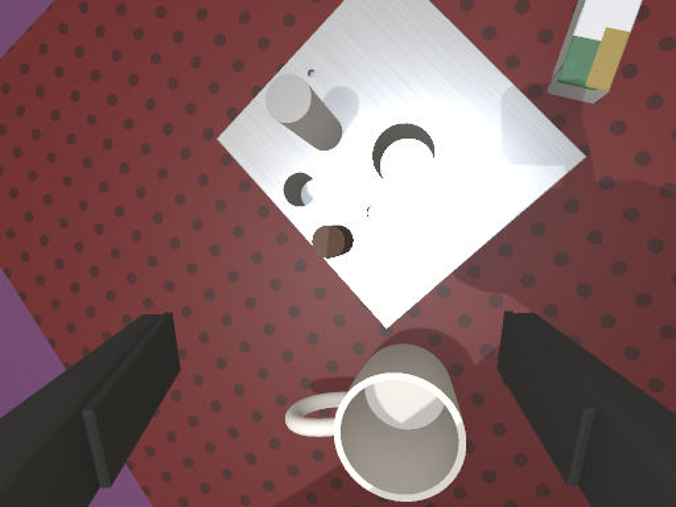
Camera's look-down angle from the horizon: 78°
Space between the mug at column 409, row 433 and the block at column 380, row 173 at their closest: 2.1 cm
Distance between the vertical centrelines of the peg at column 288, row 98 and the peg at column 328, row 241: 6.0 cm
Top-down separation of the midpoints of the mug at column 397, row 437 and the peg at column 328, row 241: 11.0 cm
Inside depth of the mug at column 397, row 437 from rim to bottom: 6.9 cm
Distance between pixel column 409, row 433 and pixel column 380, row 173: 17.6 cm
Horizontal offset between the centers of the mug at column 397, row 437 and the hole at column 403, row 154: 15.1 cm
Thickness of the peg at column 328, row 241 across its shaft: 1.7 cm
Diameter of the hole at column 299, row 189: 1.9 cm
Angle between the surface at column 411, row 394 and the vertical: 90°
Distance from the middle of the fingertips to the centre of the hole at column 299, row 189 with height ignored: 7.1 cm
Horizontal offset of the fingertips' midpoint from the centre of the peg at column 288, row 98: 8.8 cm
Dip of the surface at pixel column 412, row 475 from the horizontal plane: 88°
